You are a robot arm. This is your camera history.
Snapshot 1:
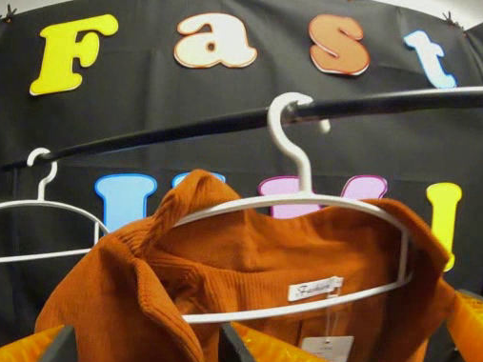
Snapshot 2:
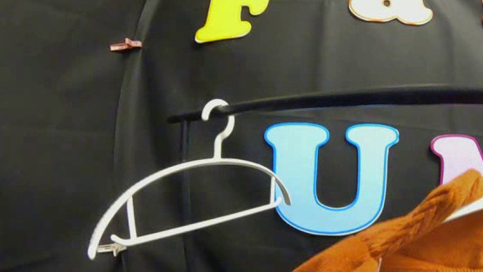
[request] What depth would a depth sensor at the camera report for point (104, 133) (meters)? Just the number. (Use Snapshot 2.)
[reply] 0.817
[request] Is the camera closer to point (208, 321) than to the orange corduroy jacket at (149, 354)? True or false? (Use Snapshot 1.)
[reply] false
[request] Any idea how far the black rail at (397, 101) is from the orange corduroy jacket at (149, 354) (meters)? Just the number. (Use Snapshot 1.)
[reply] 0.266
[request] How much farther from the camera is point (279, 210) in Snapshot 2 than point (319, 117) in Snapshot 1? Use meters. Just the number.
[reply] 0.425
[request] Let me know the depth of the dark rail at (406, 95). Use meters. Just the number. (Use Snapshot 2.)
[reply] 0.194
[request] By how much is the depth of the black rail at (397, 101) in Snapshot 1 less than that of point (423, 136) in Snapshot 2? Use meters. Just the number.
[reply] 0.344
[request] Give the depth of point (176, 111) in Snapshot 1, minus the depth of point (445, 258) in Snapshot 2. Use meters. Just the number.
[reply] 0.645
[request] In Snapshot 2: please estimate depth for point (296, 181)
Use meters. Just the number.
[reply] 0.654
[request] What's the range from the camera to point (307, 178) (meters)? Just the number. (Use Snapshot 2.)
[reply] 0.644
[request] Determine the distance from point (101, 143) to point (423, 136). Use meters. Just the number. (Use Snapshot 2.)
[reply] 0.903
